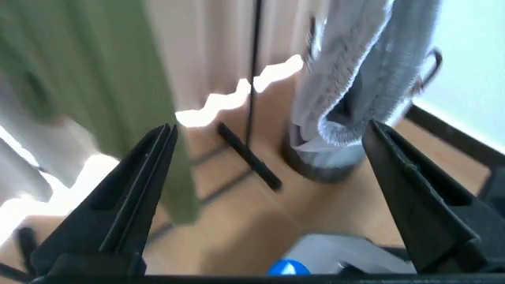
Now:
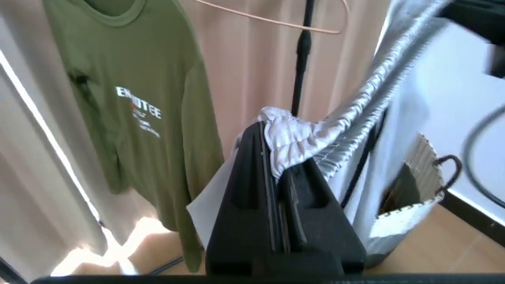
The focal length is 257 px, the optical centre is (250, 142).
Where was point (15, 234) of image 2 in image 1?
out of view
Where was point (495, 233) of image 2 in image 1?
[450, 136]
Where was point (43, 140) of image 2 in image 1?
out of view
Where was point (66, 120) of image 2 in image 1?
out of view
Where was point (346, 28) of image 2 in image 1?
out of view
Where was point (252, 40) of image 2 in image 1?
out of view
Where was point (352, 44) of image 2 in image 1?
out of view
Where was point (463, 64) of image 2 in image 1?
out of view
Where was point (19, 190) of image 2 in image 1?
out of view
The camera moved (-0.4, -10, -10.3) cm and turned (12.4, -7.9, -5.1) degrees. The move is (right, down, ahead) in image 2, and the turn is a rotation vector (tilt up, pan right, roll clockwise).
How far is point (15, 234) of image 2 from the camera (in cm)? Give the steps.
Match in image 1: out of view, so can't triangulate
Depth ≈ 71.2 cm
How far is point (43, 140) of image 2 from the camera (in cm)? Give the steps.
Match in image 1: out of view, so can't triangulate
Depth ≈ 58.7 cm
